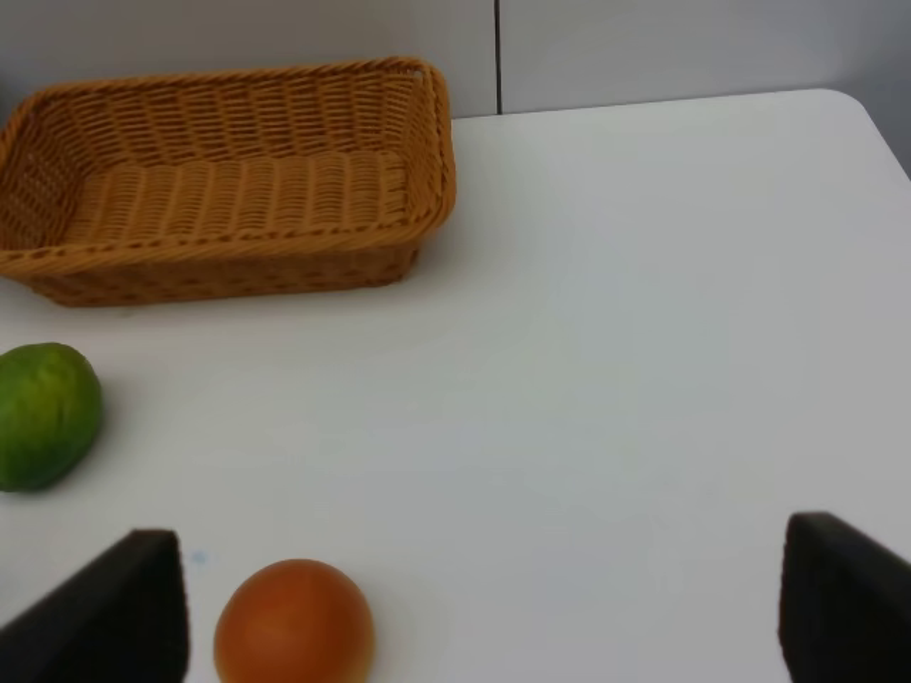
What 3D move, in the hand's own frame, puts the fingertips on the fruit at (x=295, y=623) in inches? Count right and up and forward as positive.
-2.6, -6.1, 6.8
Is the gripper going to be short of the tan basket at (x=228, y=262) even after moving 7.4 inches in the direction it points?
Yes.
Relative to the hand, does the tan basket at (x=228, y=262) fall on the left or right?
left
